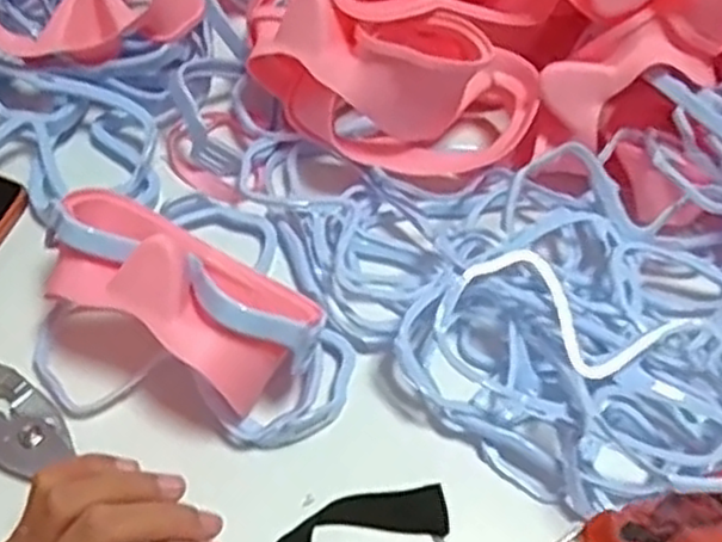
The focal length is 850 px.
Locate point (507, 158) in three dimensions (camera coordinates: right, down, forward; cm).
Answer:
(8.3, -6.4, 50.7)

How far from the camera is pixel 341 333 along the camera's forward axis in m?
0.457

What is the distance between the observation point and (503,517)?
43.0cm

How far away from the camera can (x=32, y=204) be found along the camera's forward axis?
1.609 ft

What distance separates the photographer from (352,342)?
1.510ft

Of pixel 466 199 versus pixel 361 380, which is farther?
pixel 466 199

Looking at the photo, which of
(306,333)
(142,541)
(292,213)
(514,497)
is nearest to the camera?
(142,541)

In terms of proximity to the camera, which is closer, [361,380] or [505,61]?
[361,380]

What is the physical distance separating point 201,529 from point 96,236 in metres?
0.155

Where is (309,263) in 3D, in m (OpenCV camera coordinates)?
(-0.030, -0.004, 0.475)

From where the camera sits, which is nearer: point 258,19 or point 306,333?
point 306,333

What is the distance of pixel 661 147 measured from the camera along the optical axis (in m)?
0.510

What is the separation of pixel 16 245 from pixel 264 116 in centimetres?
17.5

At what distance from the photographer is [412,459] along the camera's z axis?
44.1cm

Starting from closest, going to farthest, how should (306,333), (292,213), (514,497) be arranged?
1. (306,333)
2. (514,497)
3. (292,213)

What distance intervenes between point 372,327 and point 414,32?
0.581 ft

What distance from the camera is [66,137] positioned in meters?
0.520

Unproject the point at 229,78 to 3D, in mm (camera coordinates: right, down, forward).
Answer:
(-86, -125, 549)

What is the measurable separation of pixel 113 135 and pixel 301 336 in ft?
0.735

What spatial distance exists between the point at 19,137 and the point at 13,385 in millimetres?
159

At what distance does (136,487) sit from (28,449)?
9.9 cm

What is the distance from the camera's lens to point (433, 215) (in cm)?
50.8

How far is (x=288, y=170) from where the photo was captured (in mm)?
522
